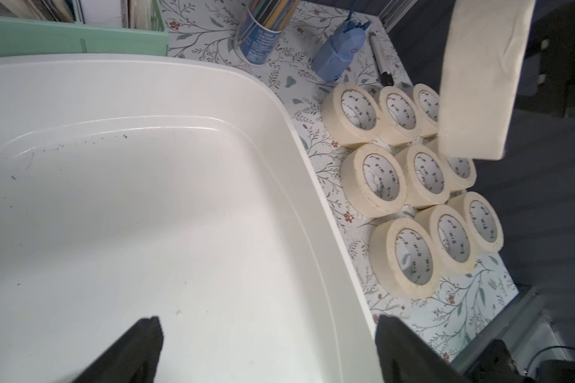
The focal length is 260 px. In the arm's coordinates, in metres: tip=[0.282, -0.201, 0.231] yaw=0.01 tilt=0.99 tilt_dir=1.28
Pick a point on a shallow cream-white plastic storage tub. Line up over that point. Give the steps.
Shallow cream-white plastic storage tub: at (112, 192)
Spot straight below the gripper: (181, 323)
Error right in the image: about -0.091 m
Error up in the image: about 0.122 m
Image right, in the arm's axes = (cos(yaw), sin(yaw)) = (cos(0.01), sin(0.01)) = (1.000, 0.010)
Image up, in the arm's axes = (-sin(yaw), cos(yaw)) = (-0.010, 1.000)
Move = error right * image right + error up * image up = -0.091 * (1.000, 0.010) + 0.122 * (-0.010, 1.000) = (-0.092, 0.121) m
Goal = tip + move = (0.282, -0.201) + (-0.092, 0.121) = (0.190, -0.080) m
Length of the move = sqrt((-0.092)^2 + 0.121^2) = 0.152 m
Lined up before moving (within 0.02 m)? 0.152 >= 0.02, so no
